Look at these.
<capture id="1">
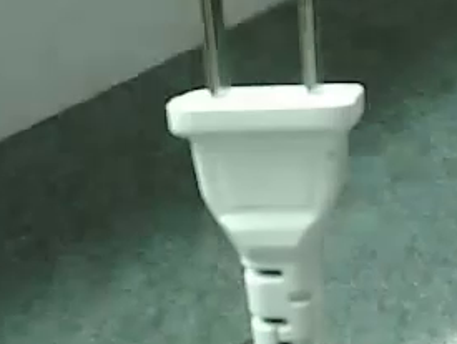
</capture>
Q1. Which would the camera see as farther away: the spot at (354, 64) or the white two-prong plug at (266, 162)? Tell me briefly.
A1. The spot at (354, 64) sits farther back.

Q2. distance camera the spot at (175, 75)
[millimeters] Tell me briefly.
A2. 425mm.

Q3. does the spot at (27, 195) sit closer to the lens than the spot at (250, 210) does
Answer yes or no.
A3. no

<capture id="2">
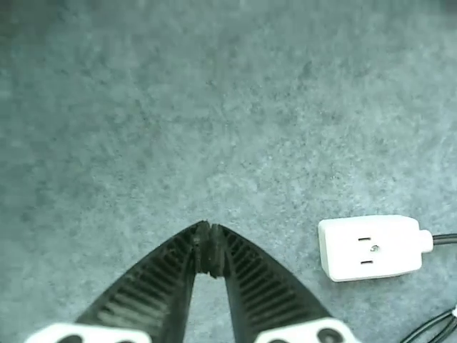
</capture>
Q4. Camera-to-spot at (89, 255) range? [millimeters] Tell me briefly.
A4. Its depth is about 195mm.

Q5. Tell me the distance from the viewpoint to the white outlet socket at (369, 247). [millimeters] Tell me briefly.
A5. Roughly 167mm from the viewpoint.

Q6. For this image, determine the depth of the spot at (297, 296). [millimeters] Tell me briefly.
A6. The depth is 92mm.

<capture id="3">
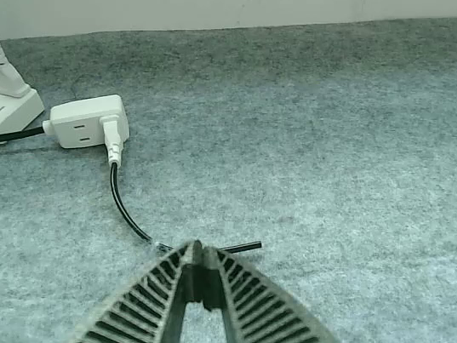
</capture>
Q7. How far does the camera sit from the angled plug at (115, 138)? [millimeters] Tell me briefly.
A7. Somewhere near 260mm.

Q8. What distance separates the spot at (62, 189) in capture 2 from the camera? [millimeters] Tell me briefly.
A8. Around 195mm.

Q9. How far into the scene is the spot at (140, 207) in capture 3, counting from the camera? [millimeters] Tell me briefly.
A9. Maybe 243mm.

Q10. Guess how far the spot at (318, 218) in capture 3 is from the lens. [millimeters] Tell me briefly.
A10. It's 234mm away.

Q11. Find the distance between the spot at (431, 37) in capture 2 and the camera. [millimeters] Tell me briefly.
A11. Roughly 183mm from the viewpoint.

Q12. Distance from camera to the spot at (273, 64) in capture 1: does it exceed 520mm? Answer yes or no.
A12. no

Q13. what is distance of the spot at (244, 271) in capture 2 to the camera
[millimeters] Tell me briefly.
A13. 103mm, roughly.

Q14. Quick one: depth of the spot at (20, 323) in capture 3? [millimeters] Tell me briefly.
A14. The spot at (20, 323) in capture 3 sits about 191mm away.

